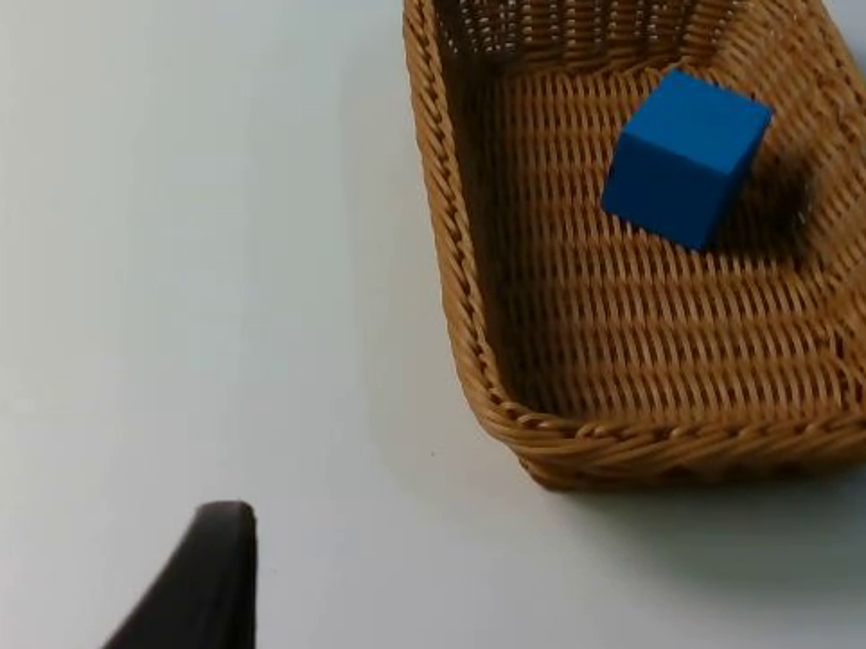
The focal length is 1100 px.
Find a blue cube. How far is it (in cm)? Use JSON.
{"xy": [683, 157], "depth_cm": 47.3}
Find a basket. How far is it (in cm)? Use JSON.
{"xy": [446, 261], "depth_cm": 43.9}
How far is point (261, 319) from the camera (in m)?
0.500
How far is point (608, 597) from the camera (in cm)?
41.2
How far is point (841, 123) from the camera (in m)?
0.494
